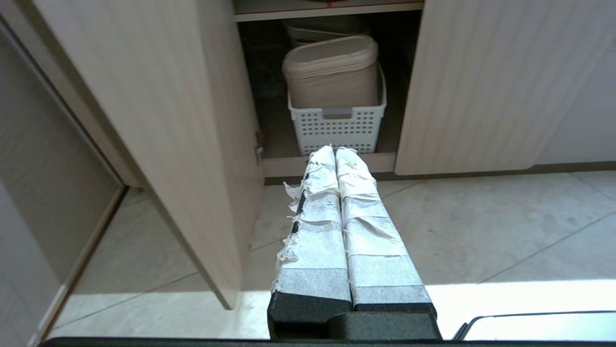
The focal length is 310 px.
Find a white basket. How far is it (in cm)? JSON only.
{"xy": [336, 127], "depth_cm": 85.1}
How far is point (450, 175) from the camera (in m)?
0.97
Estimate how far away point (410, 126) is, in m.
0.80
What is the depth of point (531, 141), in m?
0.83
